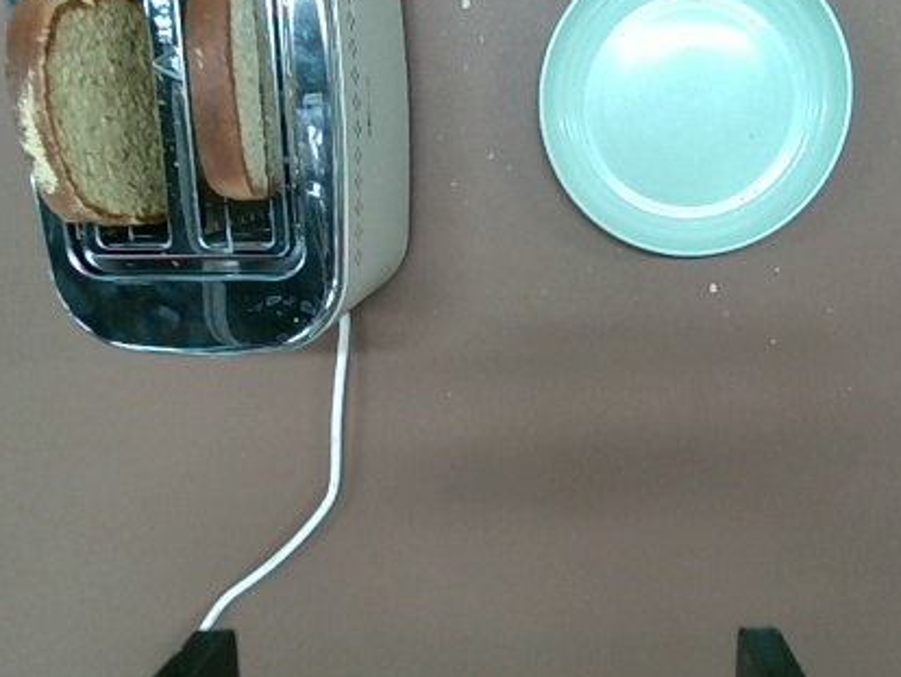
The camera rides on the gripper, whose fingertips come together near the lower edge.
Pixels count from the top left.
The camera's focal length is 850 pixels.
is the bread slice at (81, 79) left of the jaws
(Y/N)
Y
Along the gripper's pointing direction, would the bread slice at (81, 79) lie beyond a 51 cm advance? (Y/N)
N
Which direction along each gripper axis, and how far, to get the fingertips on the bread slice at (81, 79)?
left 19.4 cm; up 15.3 cm; forward 21.9 cm
